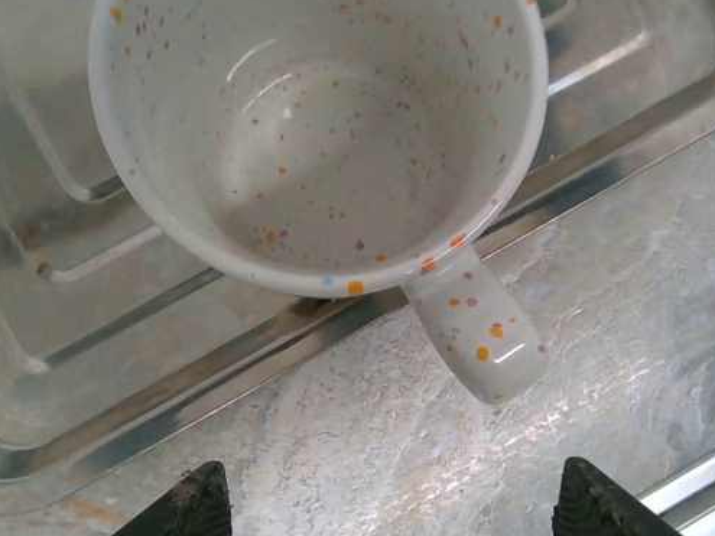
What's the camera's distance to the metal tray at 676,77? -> 0.213 m
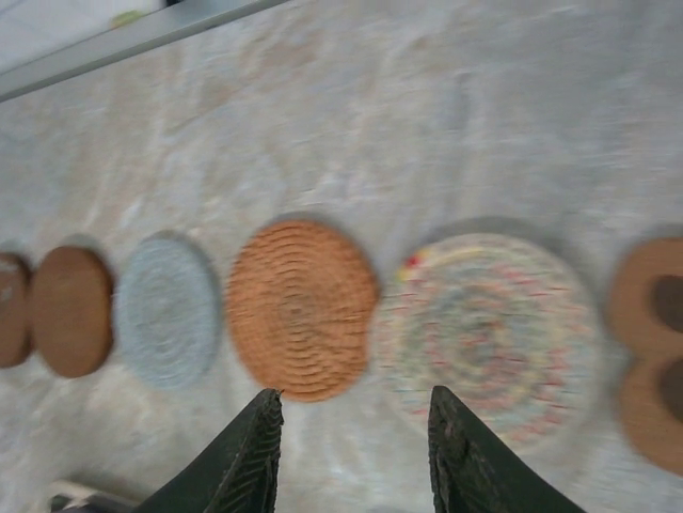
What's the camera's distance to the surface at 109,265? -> 0.333 m
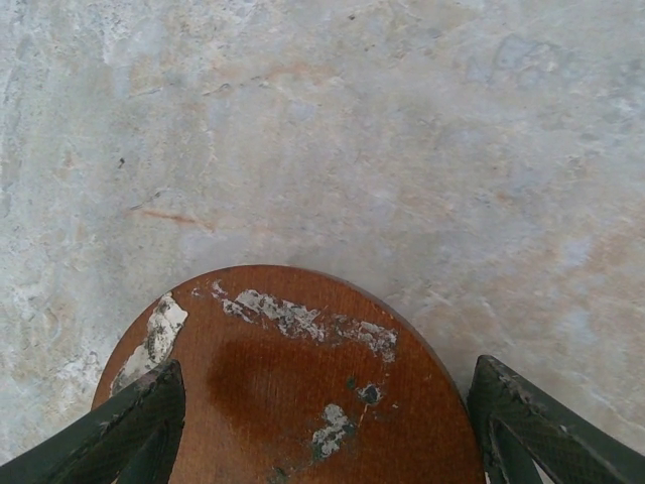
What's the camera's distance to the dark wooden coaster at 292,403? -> 0.094 m
